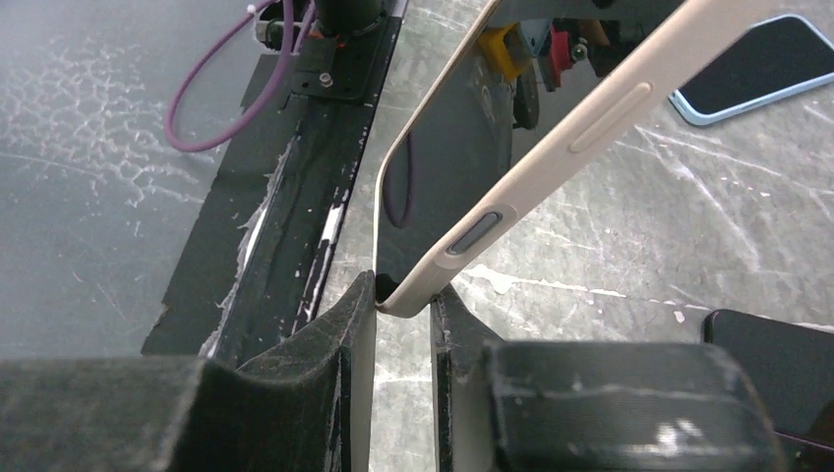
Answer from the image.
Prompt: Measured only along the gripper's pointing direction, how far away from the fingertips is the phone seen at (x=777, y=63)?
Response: About 267mm along the axis.

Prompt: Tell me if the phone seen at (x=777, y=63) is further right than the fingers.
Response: Yes

